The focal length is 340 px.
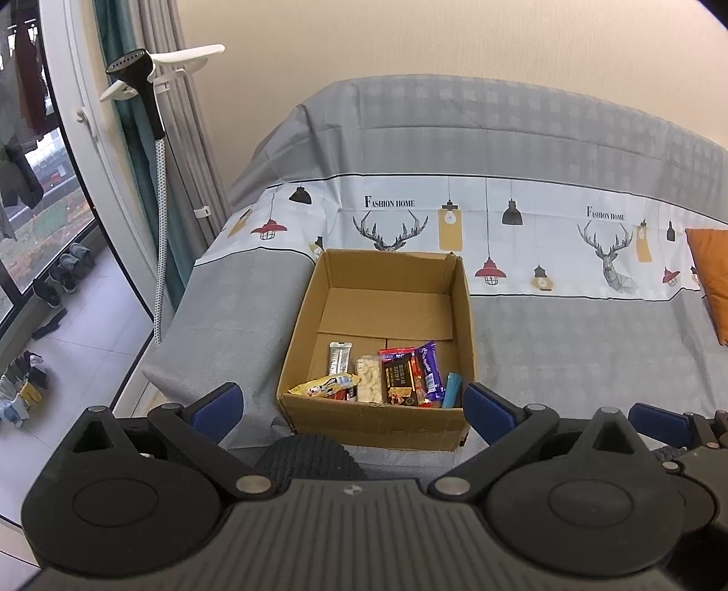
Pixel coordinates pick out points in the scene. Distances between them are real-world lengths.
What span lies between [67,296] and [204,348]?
223.2cm

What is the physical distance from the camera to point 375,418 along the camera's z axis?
454mm

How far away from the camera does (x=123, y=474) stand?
0.053m

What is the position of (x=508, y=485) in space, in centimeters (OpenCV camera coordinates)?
(3.1, 3.6, 5.6)

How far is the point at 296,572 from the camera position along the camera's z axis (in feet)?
0.124

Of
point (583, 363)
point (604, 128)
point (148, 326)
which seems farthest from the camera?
point (148, 326)

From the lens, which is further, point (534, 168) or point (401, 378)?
point (534, 168)

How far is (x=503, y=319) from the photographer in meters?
0.684

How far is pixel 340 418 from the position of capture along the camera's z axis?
465mm

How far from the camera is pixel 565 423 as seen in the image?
8.2 centimetres

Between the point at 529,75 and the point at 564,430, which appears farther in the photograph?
the point at 529,75

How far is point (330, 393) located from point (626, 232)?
2.902 ft

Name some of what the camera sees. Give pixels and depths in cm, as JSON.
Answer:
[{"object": "cardboard box", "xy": [377, 420], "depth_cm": 45.6}, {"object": "snacks", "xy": [387, 377], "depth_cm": 55.0}]

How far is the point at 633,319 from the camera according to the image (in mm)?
624

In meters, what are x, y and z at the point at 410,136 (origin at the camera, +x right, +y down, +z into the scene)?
(0.135, -0.424, 0.765)

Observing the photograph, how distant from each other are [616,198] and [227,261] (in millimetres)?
1000

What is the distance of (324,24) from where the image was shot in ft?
2.330

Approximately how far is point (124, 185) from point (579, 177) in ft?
4.499
